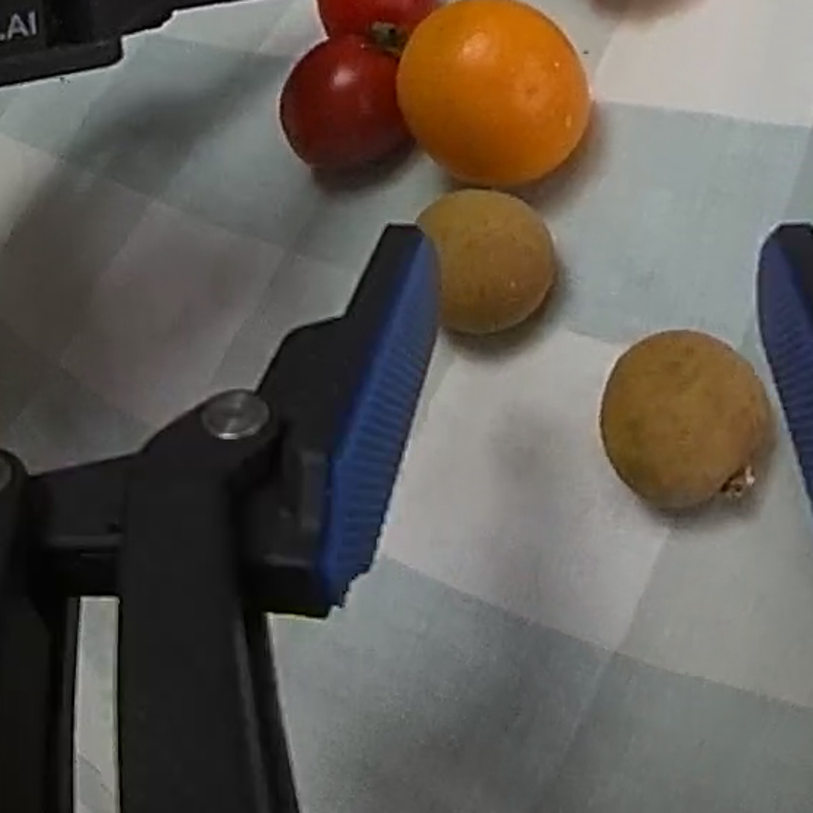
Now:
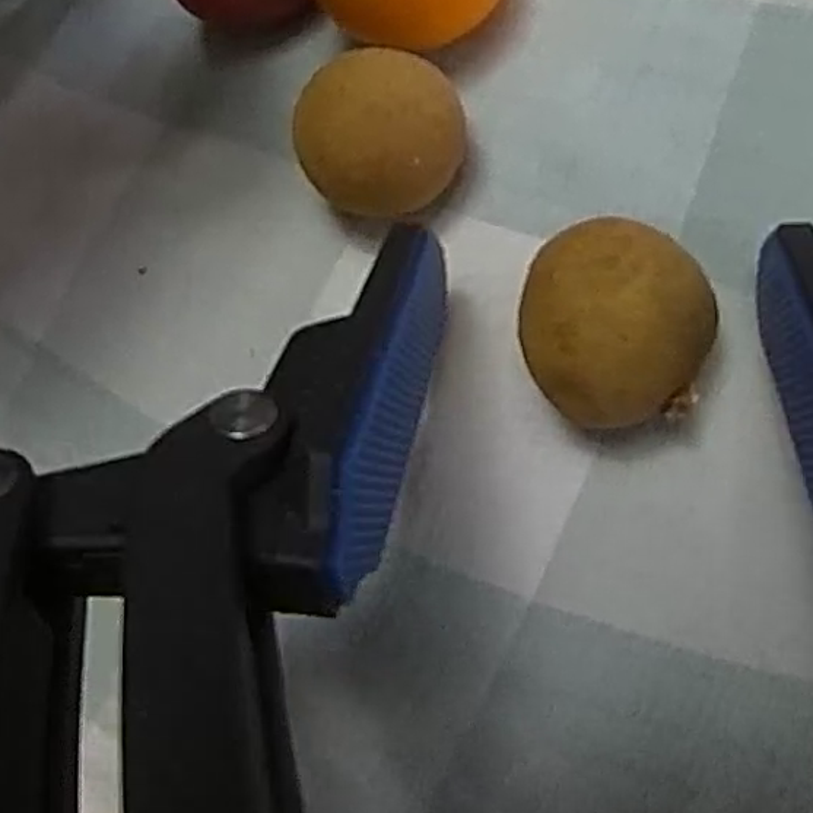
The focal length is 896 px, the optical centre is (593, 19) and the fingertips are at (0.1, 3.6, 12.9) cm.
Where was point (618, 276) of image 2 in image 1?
[682, 378]
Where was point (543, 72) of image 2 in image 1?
[621, 199]
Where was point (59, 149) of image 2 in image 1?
[193, 273]
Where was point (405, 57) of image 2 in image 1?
[498, 196]
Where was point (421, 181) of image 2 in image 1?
[516, 301]
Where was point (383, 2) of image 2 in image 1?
[477, 147]
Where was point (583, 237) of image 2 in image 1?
[655, 346]
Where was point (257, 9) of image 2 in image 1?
[362, 148]
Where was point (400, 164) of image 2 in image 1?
[499, 288]
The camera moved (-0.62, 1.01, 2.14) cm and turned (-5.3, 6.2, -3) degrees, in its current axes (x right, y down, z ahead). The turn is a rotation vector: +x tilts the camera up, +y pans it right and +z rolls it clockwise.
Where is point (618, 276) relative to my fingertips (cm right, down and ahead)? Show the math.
Same point in image 1: (682, 378)
Lens distortion: too large to triangulate
Depth ≈ 10.7 cm
Right of the camera = (x - centre x) * depth / focal length = (618 - 593) * 10.7 / 896 = 0.3 cm
Down from the camera = (y - centre y) * depth / focal length = (276 - 19) * 10.7 / 896 = 3.1 cm
From the fingertips = (right, down, depth) - fingertips = (0.3, 3.1, 10.7) - (0.1, 3.6, 12.9) = (0.2, -0.5, -2.2) cm
Would the fingertips close on that exact spot? maybe
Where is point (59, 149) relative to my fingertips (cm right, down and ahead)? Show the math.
Same point in image 1: (193, 273)
Lens distortion: too large to triangulate
Depth ≈ 16.5 cm
Right of the camera ≈ -11.4 cm
Down from the camera ≈ 2.8 cm
From the fingertips = (right, down, depth) - fingertips = (-11.4, 2.8, 16.5) - (0.1, 3.6, 12.9) = (-11.5, -0.8, 3.6) cm
Would the fingertips close on that exact spot? no
